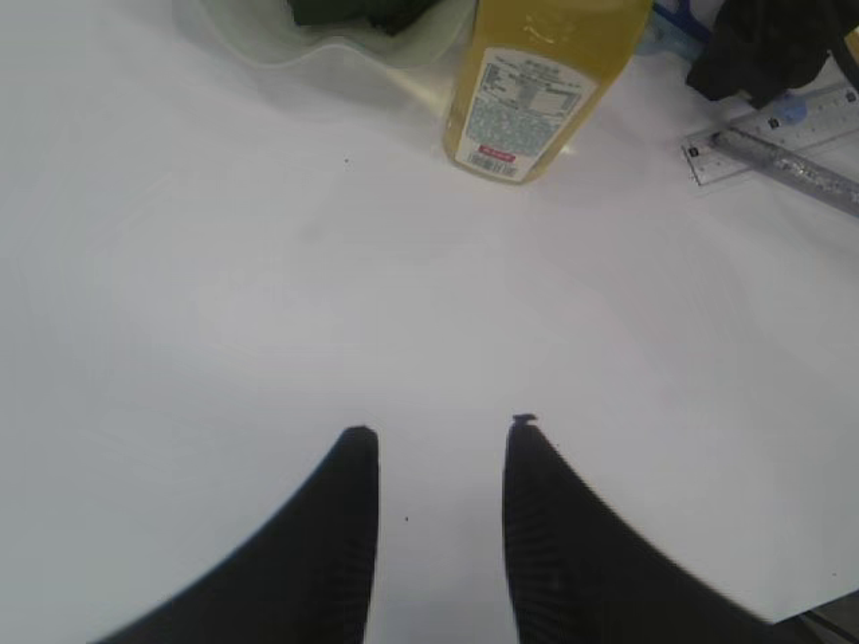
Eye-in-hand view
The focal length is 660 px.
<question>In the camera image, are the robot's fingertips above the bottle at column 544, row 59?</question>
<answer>No.</answer>
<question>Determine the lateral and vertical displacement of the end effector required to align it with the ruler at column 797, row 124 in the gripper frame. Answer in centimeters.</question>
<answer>To center the ruler at column 797, row 124 on the tool axis, the gripper moves 20.4 cm to the right and 3.1 cm up.</answer>
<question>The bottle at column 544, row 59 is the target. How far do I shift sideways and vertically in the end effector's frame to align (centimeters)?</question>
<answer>To line the gripper up with the bottle at column 544, row 59 in its own frame, it should move 3.7 cm to the right and 6.8 cm up.</answer>
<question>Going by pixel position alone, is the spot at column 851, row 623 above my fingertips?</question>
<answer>No.</answer>
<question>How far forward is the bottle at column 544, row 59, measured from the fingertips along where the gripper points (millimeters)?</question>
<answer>Approximately 146 mm.</answer>
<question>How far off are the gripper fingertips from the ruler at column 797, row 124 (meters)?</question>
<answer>My estimate: 0.354 m.</answer>
